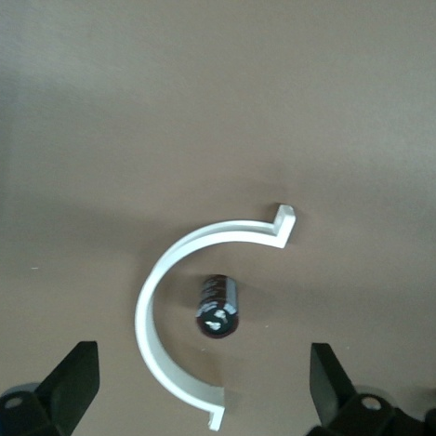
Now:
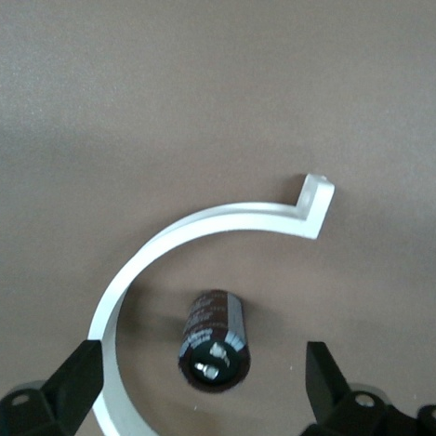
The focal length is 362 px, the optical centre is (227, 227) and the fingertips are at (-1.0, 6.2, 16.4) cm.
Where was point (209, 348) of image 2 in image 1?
[214, 312]
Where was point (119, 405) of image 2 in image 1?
[155, 346]
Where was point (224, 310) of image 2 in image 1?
[224, 289]
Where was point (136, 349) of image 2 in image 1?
[165, 311]
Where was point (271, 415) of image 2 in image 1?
[253, 356]
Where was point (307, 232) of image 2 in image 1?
[277, 244]
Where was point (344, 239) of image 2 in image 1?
[304, 245]
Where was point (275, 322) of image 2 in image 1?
[258, 296]
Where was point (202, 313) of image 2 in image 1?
[210, 291]
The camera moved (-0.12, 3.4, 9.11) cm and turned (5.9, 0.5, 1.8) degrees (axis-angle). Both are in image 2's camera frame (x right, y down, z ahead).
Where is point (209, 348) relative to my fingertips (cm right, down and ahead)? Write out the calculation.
Match in image 1: (214, 312)
Lens distortion: small
Without the rotation = (214, 312) rotated by (-5.9, -0.5, -1.8) degrees = (214, 353)
Shift in x = 214 - 209 = 5 px, too small to triangulate
Depth ~ 14.0 cm
Right of the camera = (x - centre x) * depth / focal length = (209 - 227) * 14.0 / 362 = -0.7 cm
Down from the camera = (y - centre y) * depth / focal length = (348 - 227) * 14.0 / 362 = 4.7 cm
Offset = (right, down, depth) - fingertips = (-0.7, 4.7, 14.0) - (-1.0, 6.2, 16.4) = (0.3, -1.5, -2.4) cm
If I closed now, would that point be between the fingertips? maybe
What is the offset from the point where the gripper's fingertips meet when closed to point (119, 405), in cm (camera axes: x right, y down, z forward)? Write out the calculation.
Match in image 1: (155, 346)
Lens distortion: small
Without the rotation = (155, 346) rotated by (-5.9, -0.5, -1.8) degrees = (153, 392)
Shift in x = 153 - 119 = 34 px
Pixels from centre = 153 - 227 = -74 px
Depth = (focal length * move right - pixels from centre * move ahead) / shift = (362 * (-0.12) - (-74) * 9.11) / 34 = (-43.44 - (-674.14)) / 34 = 630.7 / 34 = 18.6 cm
Right of the camera ~ -5.6 cm
Down from the camera ~ 9.3 cm
Offset = (right, down, depth) - fingertips = (-5.6, 9.3, 18.6) - (-1.0, 6.2, 16.4) = (-4.6, 3.1, 2.2) cm
If I closed now, would that point be between the fingertips? no
